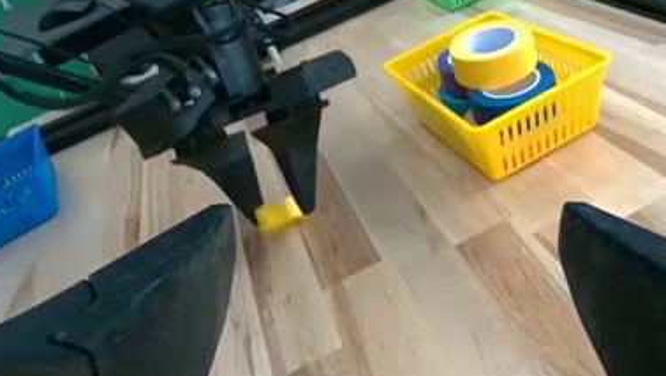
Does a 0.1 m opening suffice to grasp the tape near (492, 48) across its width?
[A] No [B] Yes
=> [B] Yes
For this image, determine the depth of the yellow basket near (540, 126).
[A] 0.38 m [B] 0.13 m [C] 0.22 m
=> [A] 0.38 m
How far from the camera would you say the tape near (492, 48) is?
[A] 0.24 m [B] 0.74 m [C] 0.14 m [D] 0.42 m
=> [D] 0.42 m
